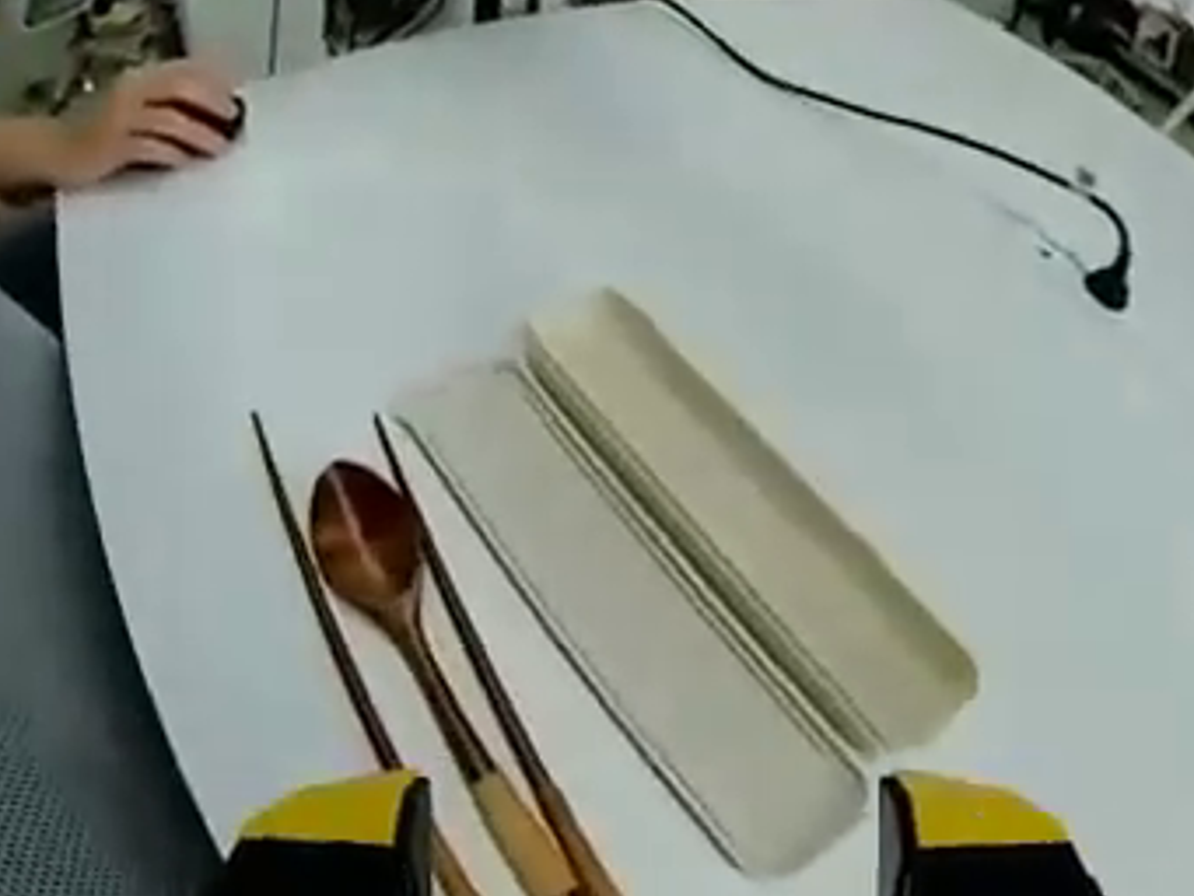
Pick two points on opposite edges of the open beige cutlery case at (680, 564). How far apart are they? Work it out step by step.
Real size ≈ 11.5 cm
Edge pixels: (567, 660), (793, 471)
Apparent size = √((793 - 567)² + (660 - 471)²) = 295 px
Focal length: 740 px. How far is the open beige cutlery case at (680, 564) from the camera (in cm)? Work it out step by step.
Distance from the camera = focal length × real size / apparent size = 740 × 11.5 / 295 = 28.8 cm
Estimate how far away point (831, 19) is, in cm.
74.0
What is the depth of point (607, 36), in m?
0.604
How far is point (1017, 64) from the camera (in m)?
0.794
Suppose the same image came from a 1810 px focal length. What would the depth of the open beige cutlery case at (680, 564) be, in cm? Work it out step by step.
Distance from the camera = focal length × real size / apparent size = 1810 × 11.5 / 295 = 70.6 cm
